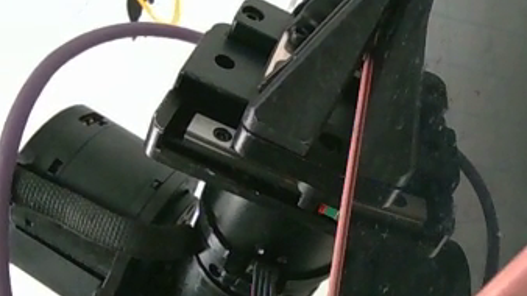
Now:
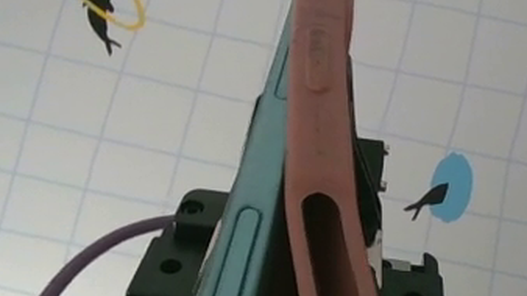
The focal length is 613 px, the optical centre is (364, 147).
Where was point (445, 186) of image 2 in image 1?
hidden
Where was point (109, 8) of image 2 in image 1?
out of view
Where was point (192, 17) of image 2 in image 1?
hidden
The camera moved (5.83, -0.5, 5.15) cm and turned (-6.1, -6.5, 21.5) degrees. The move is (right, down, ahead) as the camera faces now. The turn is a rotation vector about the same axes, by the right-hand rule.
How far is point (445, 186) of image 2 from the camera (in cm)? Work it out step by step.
In image 1: hidden, so can't triangulate
Depth ~ 74.2 cm
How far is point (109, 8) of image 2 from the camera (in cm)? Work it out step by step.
In image 1: out of view, so can't triangulate
Depth ~ 76.5 cm
